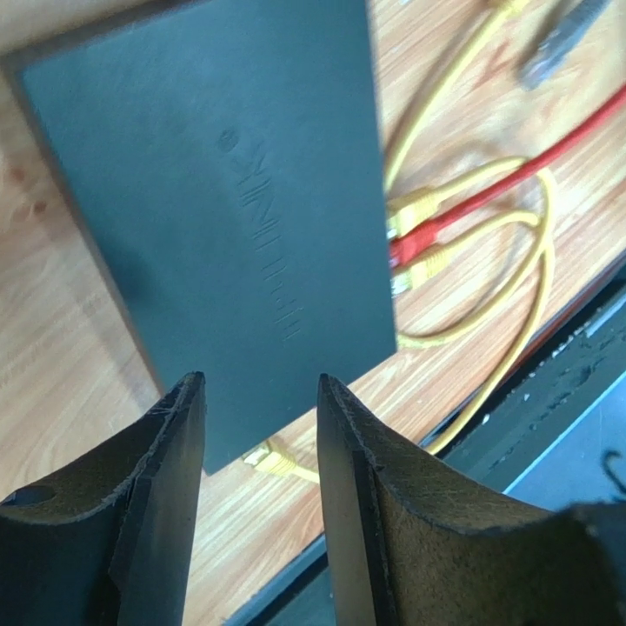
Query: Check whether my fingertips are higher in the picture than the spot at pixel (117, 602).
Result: yes
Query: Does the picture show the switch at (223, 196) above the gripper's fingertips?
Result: yes
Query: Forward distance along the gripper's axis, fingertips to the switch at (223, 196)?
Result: around 5.2 cm
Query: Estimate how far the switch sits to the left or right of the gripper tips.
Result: left by 1.2 cm
